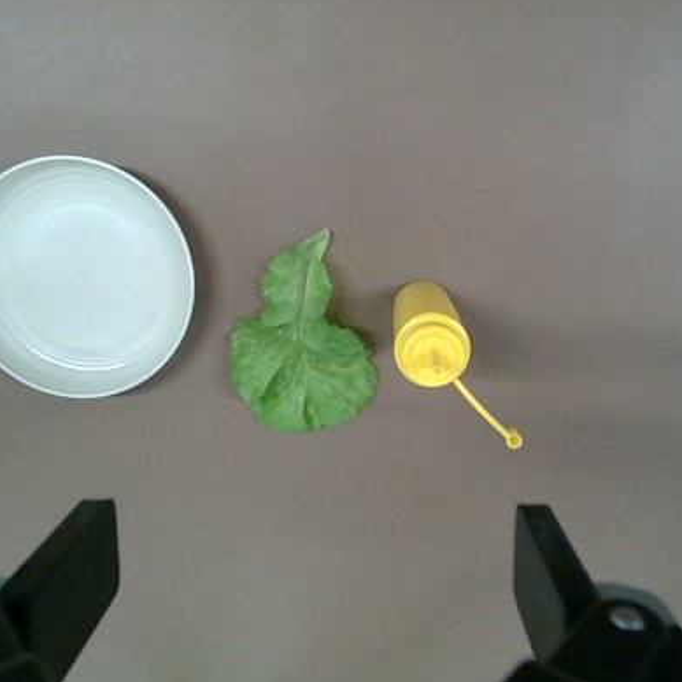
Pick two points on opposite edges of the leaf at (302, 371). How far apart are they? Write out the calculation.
Real span ≈ 14.1 cm
Opposite edges: (267, 270), (322, 427)
Span in the image = √((322 - 267)² + (427 - 270)²) = 166 px
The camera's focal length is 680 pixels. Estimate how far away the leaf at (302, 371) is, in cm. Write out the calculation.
Depth = focal length · real span / span in the image = 680 · 14.1 / 166 = 57.8 cm
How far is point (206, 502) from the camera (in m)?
0.60
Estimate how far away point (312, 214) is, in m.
0.55
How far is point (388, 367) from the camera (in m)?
0.57
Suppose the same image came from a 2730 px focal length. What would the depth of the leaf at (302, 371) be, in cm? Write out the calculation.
Depth = focal length · real span / span in the image = 2730 · 14.1 / 166 = 231.9 cm
